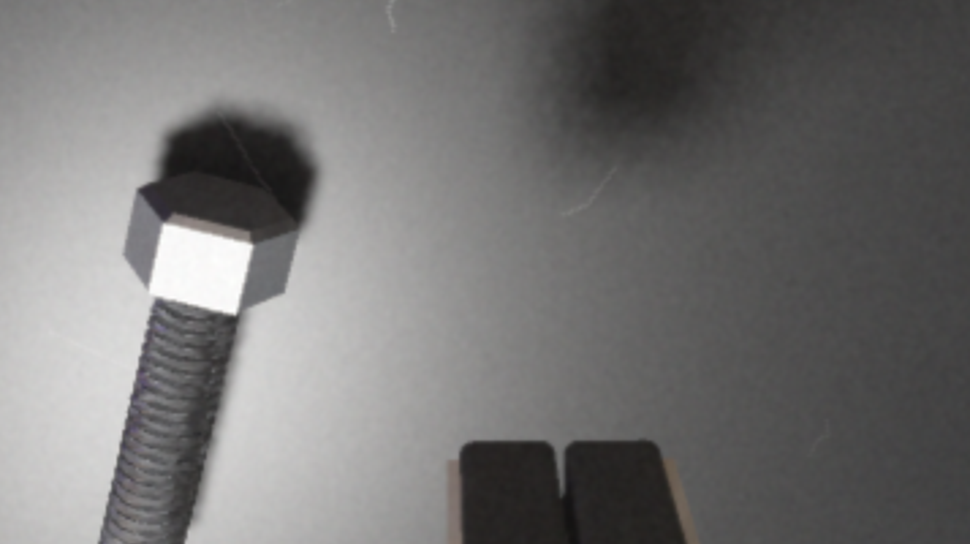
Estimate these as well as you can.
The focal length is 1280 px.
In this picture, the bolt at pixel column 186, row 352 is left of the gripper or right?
Left
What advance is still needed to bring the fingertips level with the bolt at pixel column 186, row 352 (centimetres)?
4.4 centimetres
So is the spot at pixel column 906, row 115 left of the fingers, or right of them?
Right
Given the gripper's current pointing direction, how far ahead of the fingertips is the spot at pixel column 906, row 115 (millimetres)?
62 millimetres
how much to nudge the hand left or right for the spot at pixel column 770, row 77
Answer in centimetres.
Right: 3.2 centimetres
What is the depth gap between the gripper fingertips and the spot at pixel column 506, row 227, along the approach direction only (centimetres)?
6.0 centimetres
